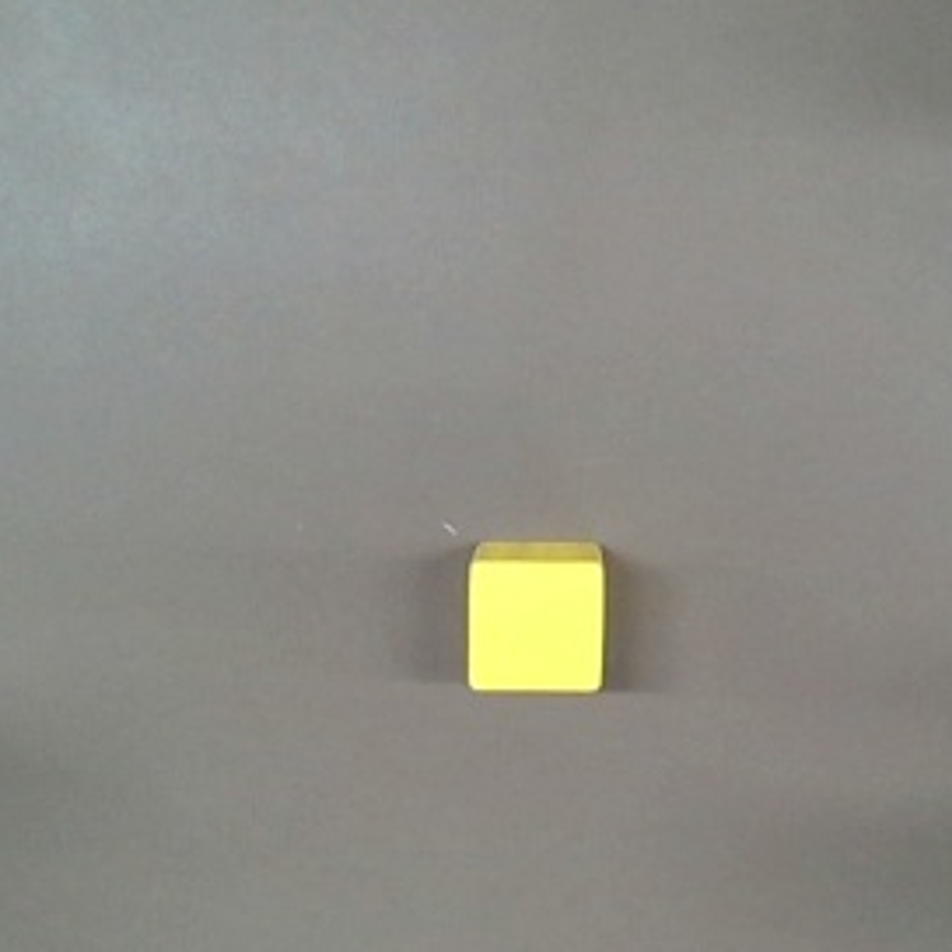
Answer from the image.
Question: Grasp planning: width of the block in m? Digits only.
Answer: 0.049

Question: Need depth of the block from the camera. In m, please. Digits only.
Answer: 0.504

